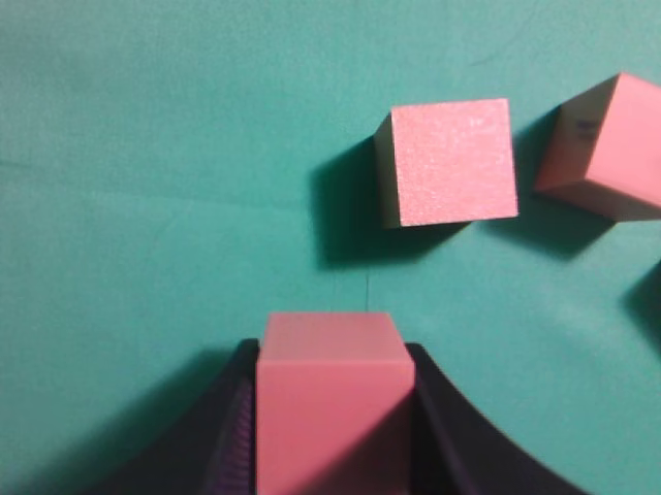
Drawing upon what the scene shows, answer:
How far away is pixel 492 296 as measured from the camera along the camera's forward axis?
160 millimetres

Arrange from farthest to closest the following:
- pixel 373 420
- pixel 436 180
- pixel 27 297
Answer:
pixel 27 297, pixel 436 180, pixel 373 420

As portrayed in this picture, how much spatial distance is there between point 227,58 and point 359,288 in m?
0.083

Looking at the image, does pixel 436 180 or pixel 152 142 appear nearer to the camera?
pixel 436 180

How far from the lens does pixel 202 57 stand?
0.158 metres

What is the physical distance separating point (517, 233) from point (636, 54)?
7.0 centimetres

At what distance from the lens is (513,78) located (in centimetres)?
16.3

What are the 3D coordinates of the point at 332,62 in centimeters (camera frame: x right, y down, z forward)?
(0.0, -5.2, 16.0)

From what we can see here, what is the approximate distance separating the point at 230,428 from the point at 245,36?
11.9cm

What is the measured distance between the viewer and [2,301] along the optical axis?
0.501 ft

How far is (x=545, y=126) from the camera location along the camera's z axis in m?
0.163

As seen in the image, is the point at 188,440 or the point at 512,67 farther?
the point at 512,67

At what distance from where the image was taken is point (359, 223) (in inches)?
6.24

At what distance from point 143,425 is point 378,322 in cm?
8.3

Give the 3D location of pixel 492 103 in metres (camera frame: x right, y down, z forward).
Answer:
(0.041, -0.032, 0.131)

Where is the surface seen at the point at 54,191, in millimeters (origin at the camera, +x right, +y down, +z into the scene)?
(-84, -11, 154)

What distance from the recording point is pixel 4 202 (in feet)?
0.505

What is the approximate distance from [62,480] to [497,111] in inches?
6.40

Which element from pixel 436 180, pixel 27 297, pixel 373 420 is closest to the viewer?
pixel 373 420

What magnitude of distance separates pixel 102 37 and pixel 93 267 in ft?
0.231

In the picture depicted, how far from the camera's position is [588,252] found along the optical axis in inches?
6.38

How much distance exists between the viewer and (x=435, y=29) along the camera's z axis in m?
0.162
